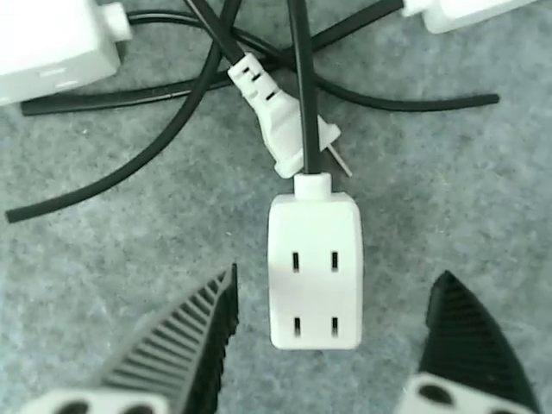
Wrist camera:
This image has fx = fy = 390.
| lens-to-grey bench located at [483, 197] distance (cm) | 14.1 |
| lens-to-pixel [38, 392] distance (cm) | 14.7 |
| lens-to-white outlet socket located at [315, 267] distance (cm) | 12.1 |
